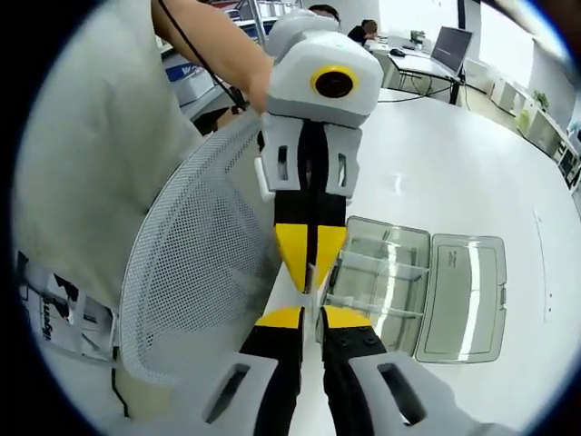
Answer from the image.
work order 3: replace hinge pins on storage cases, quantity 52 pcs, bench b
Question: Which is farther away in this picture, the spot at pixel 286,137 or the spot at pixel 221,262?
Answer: spot at pixel 221,262

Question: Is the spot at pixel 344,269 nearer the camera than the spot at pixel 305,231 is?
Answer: Nope

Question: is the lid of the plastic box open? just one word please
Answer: yes

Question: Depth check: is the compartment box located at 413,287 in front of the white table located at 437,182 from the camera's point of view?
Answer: Yep

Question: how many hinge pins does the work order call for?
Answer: 52 pcs

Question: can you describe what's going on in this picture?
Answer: a gripper with coloured fingertips is held over the edge of a white table, facing another similar gripper. an open, see-through box with dividers sits on the table, with a mesh-backed chair to the left. further back there are desks, a monitor and someone's arm reaching in.

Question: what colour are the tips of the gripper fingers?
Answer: yellow

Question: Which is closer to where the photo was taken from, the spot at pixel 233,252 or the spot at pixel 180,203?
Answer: spot at pixel 180,203

